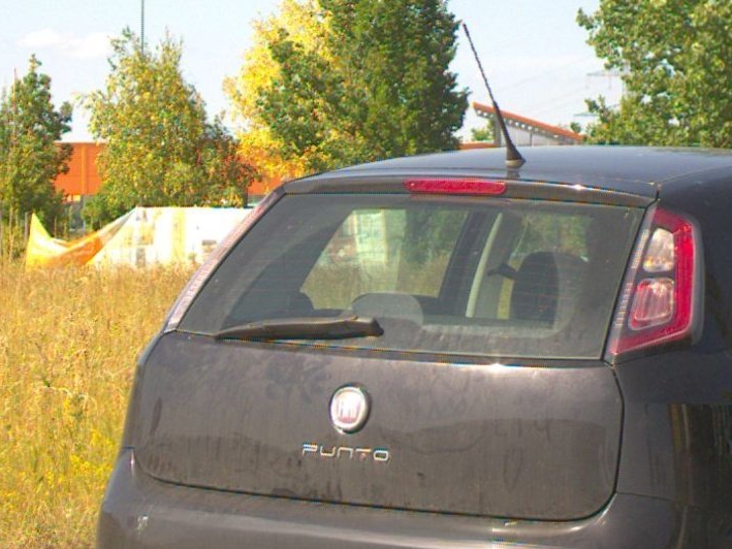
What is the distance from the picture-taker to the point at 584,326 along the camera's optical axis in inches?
285

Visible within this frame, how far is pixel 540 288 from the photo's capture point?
718 cm

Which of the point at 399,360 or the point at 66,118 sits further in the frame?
the point at 66,118

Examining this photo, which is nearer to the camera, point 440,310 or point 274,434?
point 274,434

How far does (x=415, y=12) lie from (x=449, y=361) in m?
49.3

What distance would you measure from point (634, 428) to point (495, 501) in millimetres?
416

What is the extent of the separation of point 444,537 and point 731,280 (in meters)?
0.98

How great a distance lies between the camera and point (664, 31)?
5004 cm

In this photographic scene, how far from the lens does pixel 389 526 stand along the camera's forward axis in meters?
7.06

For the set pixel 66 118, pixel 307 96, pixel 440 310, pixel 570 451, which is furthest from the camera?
pixel 66 118

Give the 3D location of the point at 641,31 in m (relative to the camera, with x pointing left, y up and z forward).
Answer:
(-3.88, 3.39, 49.78)

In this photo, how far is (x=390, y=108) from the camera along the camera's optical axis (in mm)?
62606

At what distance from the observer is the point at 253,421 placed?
724 centimetres

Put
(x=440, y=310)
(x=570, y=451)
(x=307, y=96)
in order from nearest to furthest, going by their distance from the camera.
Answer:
(x=570, y=451)
(x=440, y=310)
(x=307, y=96)

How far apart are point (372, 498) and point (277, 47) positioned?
6728 centimetres

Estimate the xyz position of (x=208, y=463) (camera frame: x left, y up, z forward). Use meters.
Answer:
(0.33, -0.39, 7.37)

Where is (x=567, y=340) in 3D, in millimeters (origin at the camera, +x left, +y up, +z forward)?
(-405, -130, 7140)

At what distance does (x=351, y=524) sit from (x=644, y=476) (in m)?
0.60

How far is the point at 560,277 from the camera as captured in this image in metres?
7.33

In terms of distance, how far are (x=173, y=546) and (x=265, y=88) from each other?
2664 inches

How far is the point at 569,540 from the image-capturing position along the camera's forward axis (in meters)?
6.94

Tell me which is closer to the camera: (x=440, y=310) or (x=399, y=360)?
(x=399, y=360)

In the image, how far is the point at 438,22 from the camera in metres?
56.3
